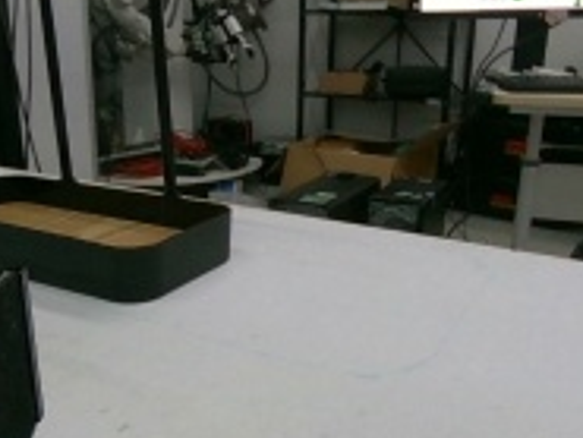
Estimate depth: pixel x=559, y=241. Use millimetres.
2569 millimetres
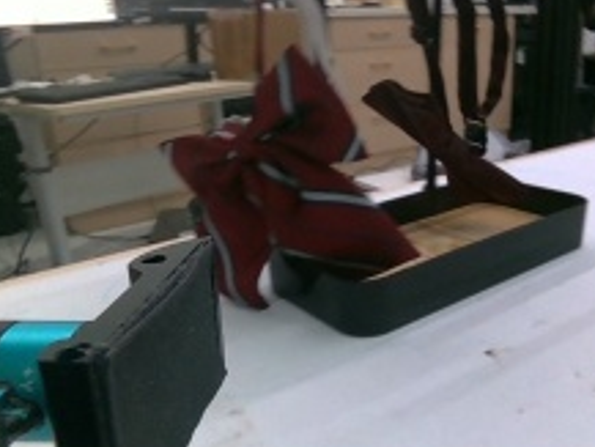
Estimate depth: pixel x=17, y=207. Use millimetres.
2620 millimetres
